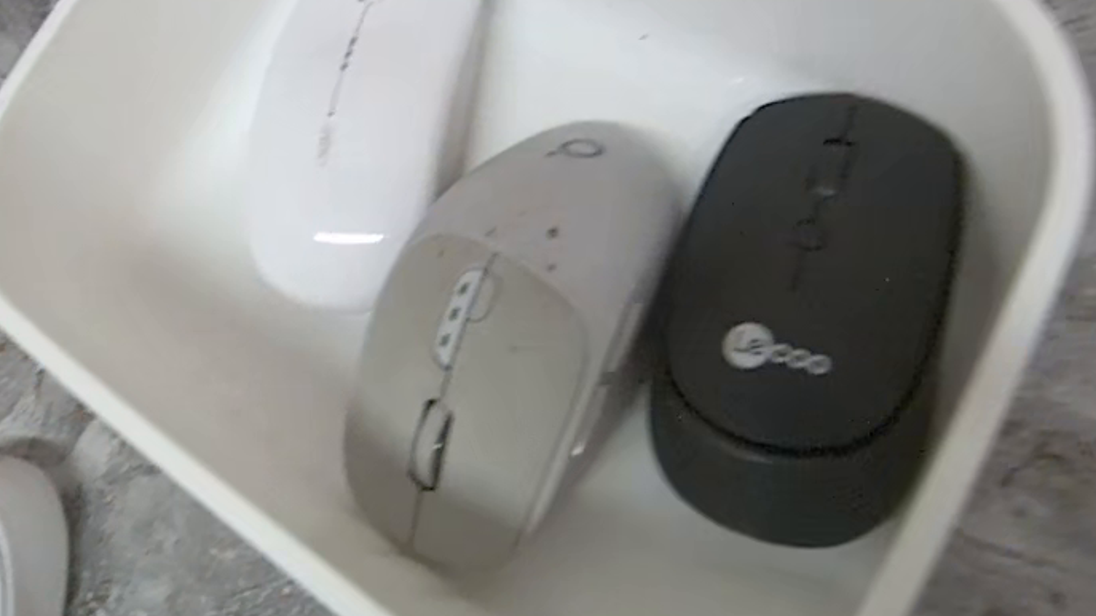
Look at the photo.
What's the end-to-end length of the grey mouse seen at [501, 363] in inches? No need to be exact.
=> 4
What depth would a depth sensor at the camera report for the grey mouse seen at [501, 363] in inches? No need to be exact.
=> 10
